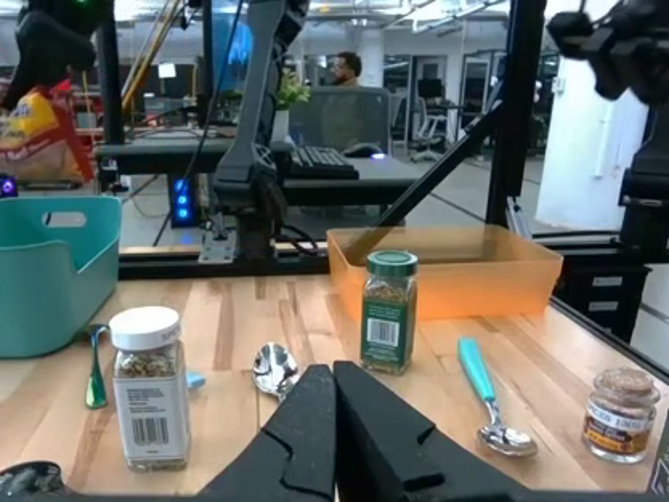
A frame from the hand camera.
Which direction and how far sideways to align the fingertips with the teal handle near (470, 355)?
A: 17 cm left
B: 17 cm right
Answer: B
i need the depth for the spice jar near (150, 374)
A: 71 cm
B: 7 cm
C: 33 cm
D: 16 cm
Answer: C
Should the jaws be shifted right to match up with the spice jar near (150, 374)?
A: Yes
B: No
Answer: B
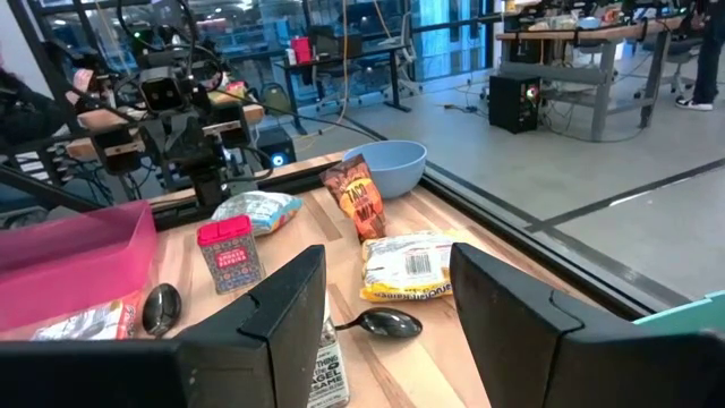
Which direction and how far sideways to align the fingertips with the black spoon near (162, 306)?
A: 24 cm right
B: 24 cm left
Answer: B
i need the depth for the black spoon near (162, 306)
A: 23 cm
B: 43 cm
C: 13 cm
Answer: B
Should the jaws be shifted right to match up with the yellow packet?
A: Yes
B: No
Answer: A
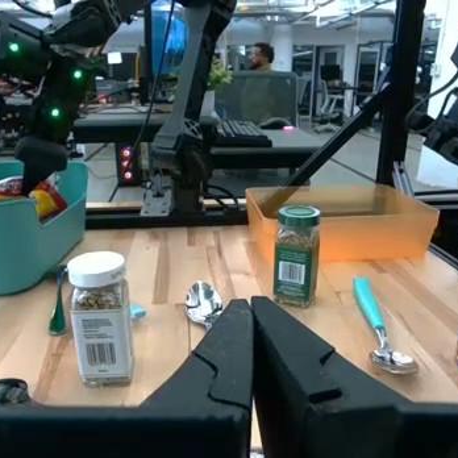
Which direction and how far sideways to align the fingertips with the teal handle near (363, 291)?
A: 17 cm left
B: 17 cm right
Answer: B
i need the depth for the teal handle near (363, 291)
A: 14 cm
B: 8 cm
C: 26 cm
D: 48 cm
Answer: D
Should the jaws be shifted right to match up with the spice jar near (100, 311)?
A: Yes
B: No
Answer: B
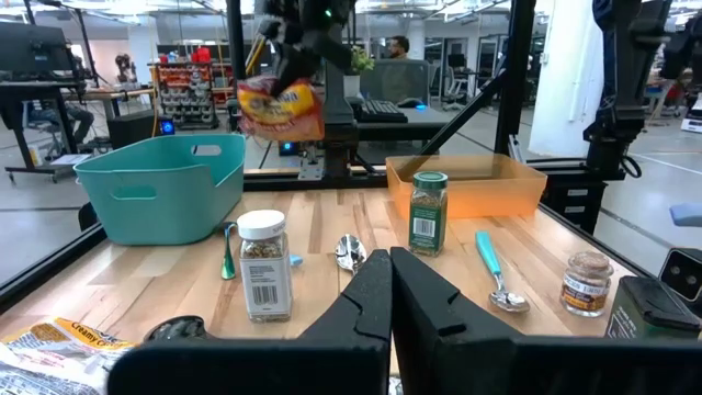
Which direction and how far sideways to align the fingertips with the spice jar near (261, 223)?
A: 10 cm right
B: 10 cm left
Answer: B
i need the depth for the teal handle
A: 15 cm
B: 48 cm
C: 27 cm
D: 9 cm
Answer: B
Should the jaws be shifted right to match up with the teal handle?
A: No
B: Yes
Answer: B
